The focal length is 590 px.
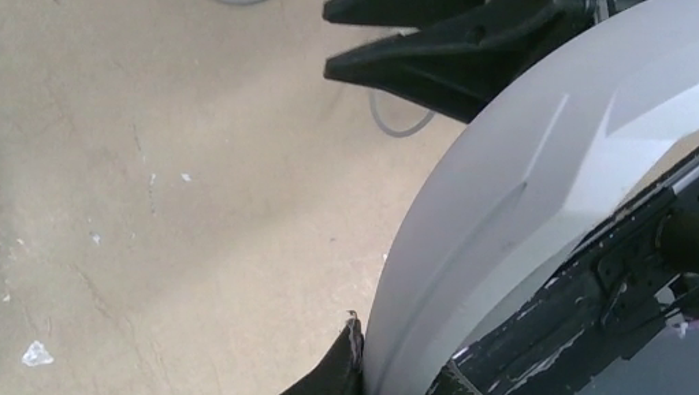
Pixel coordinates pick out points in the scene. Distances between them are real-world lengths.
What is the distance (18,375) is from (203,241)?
0.14 m

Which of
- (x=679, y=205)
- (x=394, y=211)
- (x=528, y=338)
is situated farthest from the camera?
(x=679, y=205)

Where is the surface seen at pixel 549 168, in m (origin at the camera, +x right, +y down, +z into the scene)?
(0.028, -0.004, 0.080)

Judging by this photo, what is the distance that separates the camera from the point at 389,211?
1.593ft

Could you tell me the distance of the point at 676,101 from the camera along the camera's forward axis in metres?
0.07

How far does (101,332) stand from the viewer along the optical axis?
0.42 m

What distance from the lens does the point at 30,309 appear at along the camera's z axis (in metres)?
0.41

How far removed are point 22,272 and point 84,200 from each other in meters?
0.06

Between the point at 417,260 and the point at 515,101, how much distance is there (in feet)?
0.10

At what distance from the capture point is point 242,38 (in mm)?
448

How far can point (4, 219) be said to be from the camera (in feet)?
1.34

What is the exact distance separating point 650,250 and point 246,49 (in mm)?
421

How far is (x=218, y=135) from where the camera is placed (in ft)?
1.46

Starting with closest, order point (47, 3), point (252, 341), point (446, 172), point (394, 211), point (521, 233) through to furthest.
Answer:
point (521, 233) → point (446, 172) → point (47, 3) → point (252, 341) → point (394, 211)

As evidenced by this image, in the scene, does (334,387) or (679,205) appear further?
(679,205)

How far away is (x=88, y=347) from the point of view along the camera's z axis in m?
0.42

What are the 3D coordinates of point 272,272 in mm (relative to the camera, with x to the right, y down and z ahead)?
(-57, 58, 459)

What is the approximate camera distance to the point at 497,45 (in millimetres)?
227

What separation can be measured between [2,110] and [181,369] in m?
0.21

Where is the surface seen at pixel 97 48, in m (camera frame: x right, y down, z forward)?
(-0.164, -0.098, 0.421)

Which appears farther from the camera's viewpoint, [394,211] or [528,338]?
[528,338]

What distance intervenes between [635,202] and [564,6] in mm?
430

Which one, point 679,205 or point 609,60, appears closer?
point 609,60
